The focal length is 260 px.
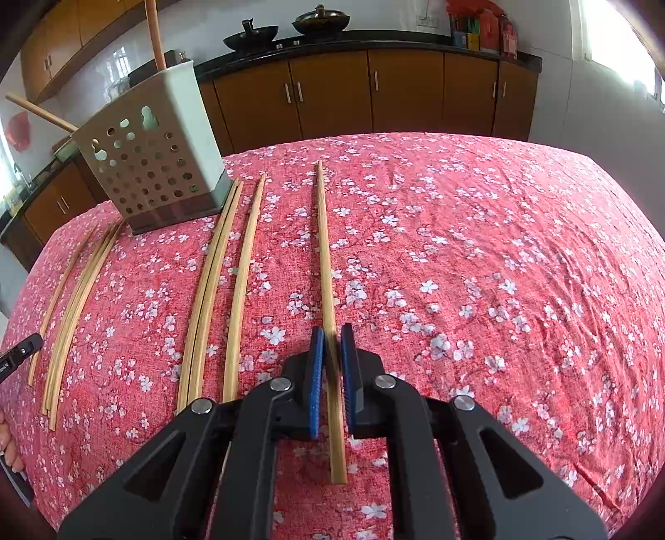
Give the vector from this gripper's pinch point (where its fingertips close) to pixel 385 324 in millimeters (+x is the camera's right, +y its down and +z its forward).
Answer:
(27, -7, 5)

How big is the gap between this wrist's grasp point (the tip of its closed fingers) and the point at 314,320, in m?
0.02

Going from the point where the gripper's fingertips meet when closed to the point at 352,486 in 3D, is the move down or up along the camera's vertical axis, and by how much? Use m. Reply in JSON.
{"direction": "down", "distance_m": 0.058}

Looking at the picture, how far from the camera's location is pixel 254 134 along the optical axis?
46.15 inches

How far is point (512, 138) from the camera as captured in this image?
1250 millimetres

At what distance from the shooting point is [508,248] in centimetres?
15.8

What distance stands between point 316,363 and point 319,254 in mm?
93

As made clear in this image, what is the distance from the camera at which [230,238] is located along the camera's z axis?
19.6cm

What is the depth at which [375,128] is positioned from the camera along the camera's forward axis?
123.3 centimetres

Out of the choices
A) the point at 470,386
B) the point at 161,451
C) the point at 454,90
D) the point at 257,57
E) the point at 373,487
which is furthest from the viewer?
the point at 454,90

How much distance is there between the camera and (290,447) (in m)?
0.10

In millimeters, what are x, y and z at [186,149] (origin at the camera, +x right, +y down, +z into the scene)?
(-120, -99, 169)

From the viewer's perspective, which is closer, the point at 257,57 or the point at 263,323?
the point at 263,323

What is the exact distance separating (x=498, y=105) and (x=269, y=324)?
1.74 m

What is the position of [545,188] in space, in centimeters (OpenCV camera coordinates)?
(24.5, -9.4, 20.8)

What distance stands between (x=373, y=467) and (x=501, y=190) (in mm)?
254

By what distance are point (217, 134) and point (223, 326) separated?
53.23 inches

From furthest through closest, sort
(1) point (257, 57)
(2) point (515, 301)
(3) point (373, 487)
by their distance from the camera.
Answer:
(1) point (257, 57), (2) point (515, 301), (3) point (373, 487)

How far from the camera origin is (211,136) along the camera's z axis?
19.8 cm

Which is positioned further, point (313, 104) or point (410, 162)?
point (313, 104)

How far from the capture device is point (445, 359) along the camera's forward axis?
115mm

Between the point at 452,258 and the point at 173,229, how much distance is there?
0.817 feet

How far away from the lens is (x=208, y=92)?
93.8 centimetres

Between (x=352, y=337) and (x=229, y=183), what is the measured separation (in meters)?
0.21

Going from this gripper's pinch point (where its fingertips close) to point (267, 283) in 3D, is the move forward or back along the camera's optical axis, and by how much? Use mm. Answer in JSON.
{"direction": "forward", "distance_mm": 32}

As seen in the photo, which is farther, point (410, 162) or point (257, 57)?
point (257, 57)

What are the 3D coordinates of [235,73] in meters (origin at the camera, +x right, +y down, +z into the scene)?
(-0.462, -0.941, 0.895)
